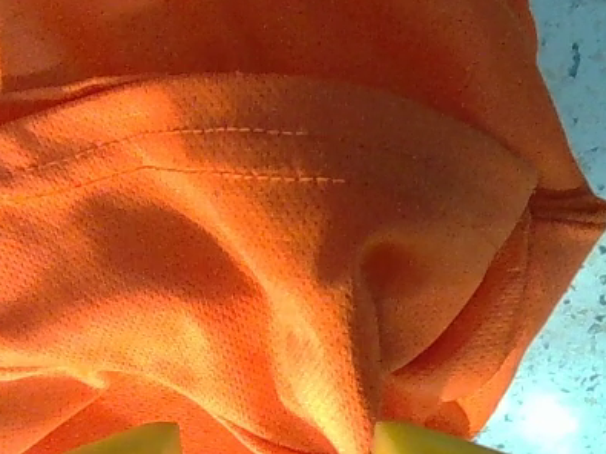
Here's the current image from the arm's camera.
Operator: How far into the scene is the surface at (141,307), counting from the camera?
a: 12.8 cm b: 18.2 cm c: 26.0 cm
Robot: a
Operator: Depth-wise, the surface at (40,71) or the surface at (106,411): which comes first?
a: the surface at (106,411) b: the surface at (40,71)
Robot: b
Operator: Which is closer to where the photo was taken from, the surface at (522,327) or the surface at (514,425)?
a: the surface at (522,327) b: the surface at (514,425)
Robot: a
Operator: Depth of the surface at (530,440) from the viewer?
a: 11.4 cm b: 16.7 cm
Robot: b
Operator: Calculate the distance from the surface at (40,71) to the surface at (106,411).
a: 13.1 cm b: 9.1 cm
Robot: b
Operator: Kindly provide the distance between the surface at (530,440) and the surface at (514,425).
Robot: 0.6 cm
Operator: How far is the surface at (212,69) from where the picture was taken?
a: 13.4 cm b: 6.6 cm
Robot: a
